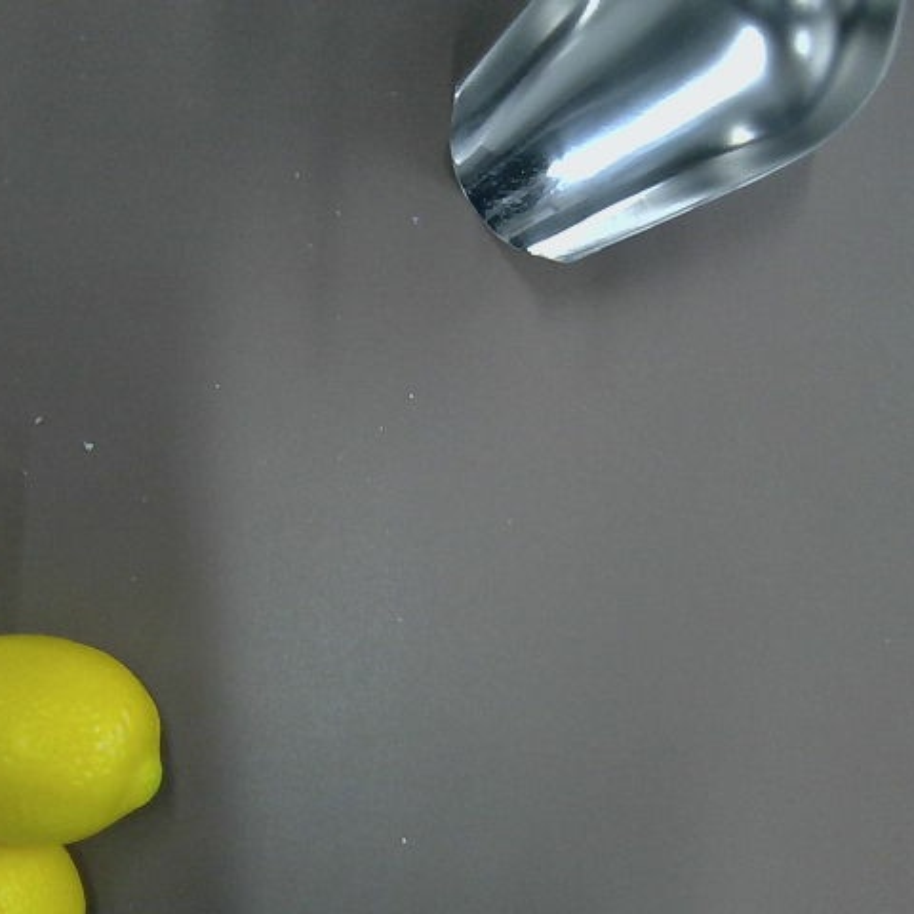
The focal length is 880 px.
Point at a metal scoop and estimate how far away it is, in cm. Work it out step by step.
Location: (663, 113)
Edge pixels: (450, 131), (836, 131)
Size in the image = 836 - 450 = 386 px
Real size ~ 12.9 cm
Distance from the camera = focal length * real size / size in the image = 880 * 12.9 / 386 = 29.4 cm
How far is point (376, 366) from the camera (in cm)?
32.6
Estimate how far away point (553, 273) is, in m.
0.325
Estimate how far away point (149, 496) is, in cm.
32.8
